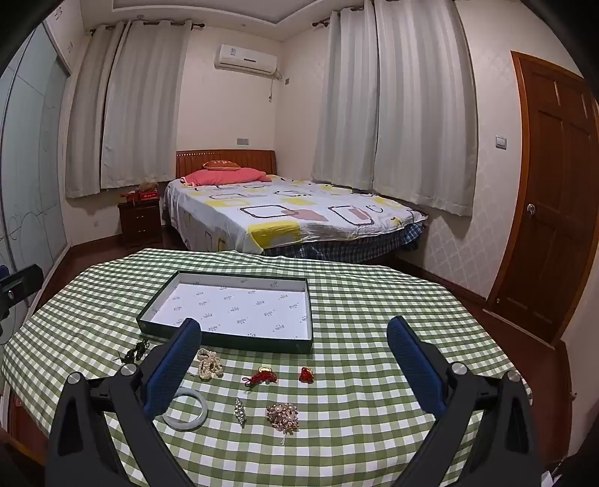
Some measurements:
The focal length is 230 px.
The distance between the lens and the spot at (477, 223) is 124cm.
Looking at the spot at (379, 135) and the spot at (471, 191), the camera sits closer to the spot at (471, 191).
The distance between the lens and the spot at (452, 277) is 149cm.
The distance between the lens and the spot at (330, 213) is 117cm.
